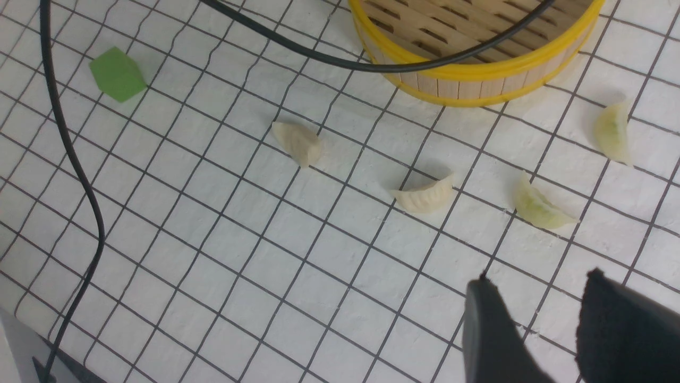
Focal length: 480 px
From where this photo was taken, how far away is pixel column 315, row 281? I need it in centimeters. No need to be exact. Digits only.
43
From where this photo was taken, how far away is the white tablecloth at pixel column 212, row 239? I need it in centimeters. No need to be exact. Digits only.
46
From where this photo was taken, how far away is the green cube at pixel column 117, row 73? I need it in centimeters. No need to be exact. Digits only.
48
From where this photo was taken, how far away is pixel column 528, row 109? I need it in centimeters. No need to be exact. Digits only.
43
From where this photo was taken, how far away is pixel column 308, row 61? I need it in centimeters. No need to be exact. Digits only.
48
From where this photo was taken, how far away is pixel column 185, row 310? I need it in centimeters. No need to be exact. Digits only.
45
